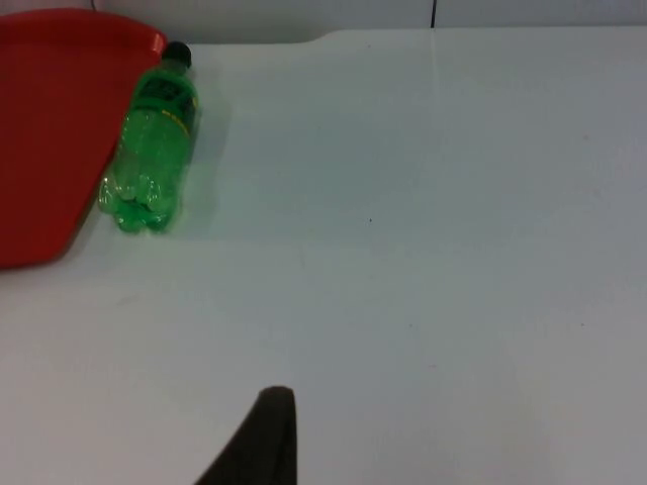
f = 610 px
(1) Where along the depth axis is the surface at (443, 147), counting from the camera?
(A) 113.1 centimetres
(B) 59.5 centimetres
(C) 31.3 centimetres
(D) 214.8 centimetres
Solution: B
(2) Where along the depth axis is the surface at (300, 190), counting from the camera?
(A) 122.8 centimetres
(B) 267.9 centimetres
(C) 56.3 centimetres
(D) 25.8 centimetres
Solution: C
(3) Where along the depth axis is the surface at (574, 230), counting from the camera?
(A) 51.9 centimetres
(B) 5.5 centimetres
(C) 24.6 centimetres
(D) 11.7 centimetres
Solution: A
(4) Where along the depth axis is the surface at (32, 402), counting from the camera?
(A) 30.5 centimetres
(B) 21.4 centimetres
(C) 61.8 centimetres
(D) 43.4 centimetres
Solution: D
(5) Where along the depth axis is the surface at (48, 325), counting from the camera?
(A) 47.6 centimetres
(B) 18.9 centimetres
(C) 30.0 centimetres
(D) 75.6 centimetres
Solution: A
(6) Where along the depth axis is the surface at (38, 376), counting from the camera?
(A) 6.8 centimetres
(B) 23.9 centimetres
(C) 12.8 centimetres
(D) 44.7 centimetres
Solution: D
